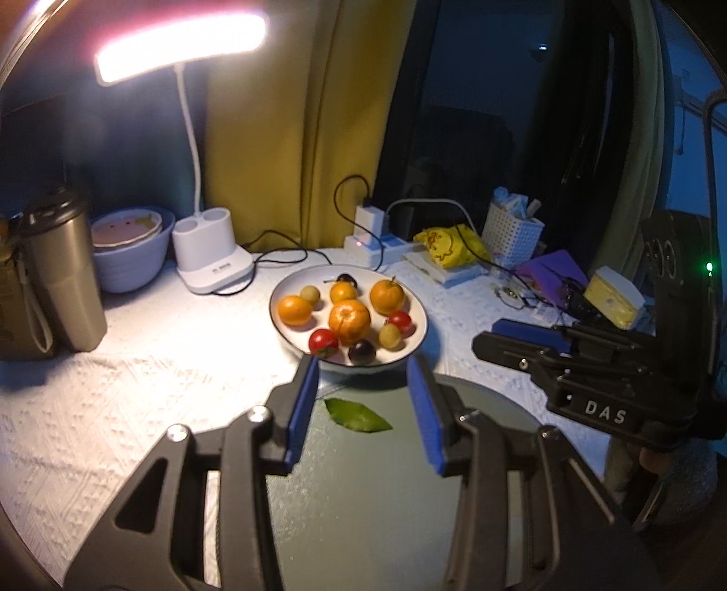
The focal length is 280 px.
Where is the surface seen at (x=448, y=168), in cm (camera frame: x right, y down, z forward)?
(19.7, -28.5, 56.5)

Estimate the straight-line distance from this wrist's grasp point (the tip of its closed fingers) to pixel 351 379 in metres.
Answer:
0.136

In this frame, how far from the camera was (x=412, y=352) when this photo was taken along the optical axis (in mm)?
263

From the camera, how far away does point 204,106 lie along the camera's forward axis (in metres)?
0.261

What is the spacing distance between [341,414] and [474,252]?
328mm

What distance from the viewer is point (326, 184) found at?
1.338ft

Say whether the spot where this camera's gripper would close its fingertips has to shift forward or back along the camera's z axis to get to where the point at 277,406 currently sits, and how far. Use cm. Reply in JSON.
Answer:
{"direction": "back", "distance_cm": 4.7}

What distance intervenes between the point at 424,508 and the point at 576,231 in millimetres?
1108

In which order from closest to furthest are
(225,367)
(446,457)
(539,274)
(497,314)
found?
(446,457), (225,367), (497,314), (539,274)

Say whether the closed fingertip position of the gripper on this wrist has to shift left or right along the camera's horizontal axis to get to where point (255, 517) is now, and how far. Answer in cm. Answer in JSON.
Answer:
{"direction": "left", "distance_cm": 2.2}

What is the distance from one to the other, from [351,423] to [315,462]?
47mm

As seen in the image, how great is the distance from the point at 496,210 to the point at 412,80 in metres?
0.306

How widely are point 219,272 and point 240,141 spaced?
0.181 m

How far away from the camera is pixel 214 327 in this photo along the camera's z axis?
278 mm

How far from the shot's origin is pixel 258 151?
1.064ft

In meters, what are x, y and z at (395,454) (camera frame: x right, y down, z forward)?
(0.028, 0.130, 0.197)

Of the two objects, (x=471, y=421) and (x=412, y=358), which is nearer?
(x=471, y=421)

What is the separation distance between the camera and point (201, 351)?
0.245 metres

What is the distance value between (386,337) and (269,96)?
32.7 cm

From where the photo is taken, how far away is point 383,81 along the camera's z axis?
0.298 meters

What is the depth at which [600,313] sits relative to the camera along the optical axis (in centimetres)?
37.2

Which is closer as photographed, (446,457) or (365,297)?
(446,457)

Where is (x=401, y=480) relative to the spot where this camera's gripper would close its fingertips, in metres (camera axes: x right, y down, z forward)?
(0.031, 0.109, 0.047)

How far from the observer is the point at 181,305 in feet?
0.956

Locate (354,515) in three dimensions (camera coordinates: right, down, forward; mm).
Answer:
(-5, 156, 150)

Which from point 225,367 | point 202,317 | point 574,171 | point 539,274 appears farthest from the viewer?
point 574,171

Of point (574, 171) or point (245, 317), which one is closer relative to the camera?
point (245, 317)
